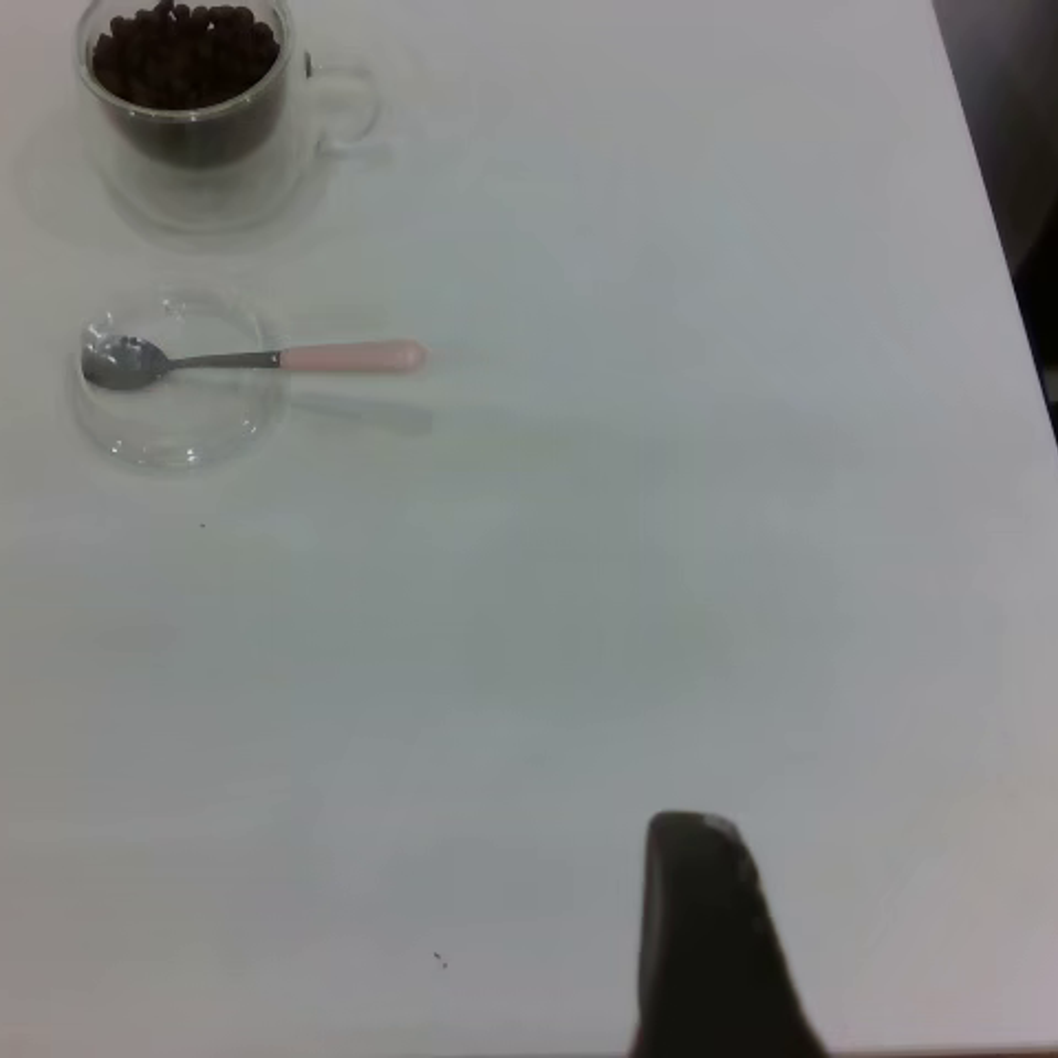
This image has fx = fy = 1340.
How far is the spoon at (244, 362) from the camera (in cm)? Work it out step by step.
Physical span ~ 14.0 cm
Endpoints: (82, 362), (422, 362)
Span in pixels = 422 - 82 = 340 px
Distance = focal length * physical span / span in pixels = 1340 * 14.0 / 340 = 55.2 cm
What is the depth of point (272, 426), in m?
0.546
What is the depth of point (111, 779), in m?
0.477
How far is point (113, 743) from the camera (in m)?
0.483
